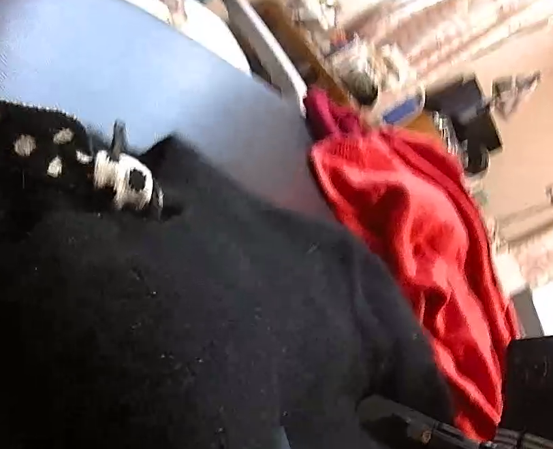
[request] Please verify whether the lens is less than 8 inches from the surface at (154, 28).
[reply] no
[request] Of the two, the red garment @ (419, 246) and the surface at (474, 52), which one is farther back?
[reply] the surface at (474, 52)
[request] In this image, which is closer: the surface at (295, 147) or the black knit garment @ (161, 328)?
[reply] the black knit garment @ (161, 328)
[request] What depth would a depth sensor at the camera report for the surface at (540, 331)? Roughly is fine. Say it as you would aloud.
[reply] one hundred six inches
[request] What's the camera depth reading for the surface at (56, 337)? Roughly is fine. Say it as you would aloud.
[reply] three inches
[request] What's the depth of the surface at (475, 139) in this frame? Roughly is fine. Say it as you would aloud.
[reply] one hundred four inches
